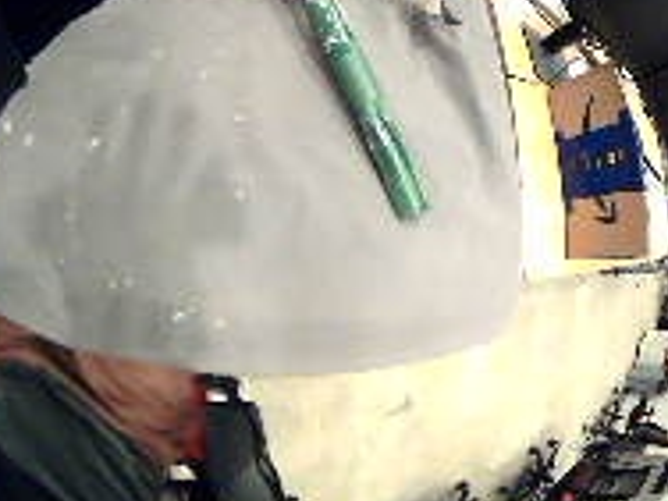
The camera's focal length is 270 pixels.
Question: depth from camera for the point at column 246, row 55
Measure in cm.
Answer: 17.8 centimeters.

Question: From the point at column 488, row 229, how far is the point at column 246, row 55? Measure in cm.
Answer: 29.4 centimeters.

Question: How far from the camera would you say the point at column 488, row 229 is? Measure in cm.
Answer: 27.6 centimeters.

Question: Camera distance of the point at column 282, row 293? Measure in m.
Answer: 0.198 meters.

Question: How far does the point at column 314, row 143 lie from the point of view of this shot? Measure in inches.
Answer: 7.9 inches.

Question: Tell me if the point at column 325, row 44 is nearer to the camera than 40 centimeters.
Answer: Yes.

